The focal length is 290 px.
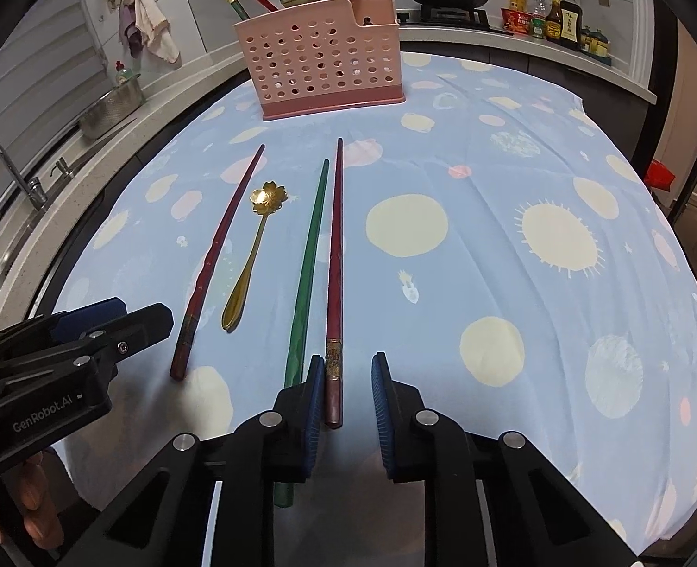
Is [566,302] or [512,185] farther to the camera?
[512,185]

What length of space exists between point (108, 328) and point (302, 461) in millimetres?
97

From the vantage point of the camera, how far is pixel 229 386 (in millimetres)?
129

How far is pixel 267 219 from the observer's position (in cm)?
19.6

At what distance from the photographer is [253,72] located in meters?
0.27

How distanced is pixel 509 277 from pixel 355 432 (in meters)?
0.11

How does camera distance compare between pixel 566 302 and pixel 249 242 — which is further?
pixel 249 242

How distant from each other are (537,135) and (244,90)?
0.52 m

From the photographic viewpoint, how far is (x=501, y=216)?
0.545 ft

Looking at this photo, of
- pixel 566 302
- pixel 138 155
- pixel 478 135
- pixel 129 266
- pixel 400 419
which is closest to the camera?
pixel 400 419

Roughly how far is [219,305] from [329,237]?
0.08 metres

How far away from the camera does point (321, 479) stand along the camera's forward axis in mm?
99

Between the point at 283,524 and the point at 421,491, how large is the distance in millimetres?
60

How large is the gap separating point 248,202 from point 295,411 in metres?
0.18

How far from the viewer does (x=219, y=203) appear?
222 millimetres

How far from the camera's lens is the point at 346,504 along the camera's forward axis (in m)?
0.09

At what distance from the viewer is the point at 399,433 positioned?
2.79 inches

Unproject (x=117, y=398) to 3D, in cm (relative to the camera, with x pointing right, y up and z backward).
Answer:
(-15.1, -7.3, -13.0)

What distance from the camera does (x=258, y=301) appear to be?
0.513 feet

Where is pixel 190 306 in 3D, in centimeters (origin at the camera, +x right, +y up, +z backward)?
(-9.9, -1.4, -16.1)

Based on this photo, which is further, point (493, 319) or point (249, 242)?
point (249, 242)

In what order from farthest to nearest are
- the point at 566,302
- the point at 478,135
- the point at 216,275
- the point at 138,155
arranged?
1. the point at 138,155
2. the point at 478,135
3. the point at 216,275
4. the point at 566,302

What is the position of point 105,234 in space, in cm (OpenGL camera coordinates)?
(-29.6, 6.3, -25.4)
